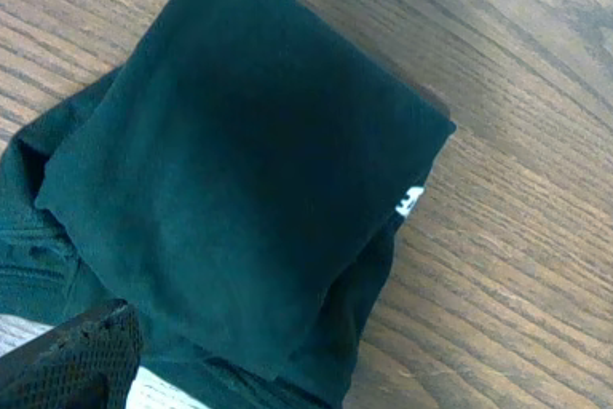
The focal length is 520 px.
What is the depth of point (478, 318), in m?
0.282
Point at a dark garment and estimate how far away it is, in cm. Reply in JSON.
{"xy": [195, 195], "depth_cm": 21.9}
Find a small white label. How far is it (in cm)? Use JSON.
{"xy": [415, 190], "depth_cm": 26.6}
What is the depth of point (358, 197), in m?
0.247
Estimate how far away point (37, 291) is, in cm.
21.7
